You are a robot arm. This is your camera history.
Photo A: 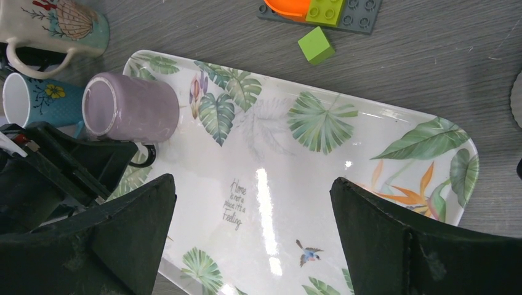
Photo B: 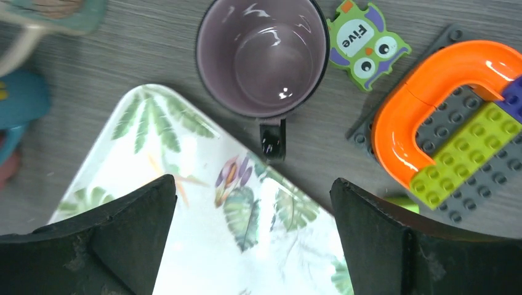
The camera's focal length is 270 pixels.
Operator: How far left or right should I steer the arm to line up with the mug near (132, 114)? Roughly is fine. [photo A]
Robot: 15 centimetres to the left.
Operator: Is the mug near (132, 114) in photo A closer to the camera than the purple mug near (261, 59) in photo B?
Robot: No.
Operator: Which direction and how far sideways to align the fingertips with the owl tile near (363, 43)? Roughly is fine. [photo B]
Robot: 9 centimetres to the right.
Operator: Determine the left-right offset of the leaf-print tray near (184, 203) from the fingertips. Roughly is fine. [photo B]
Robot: 8 centimetres to the left.
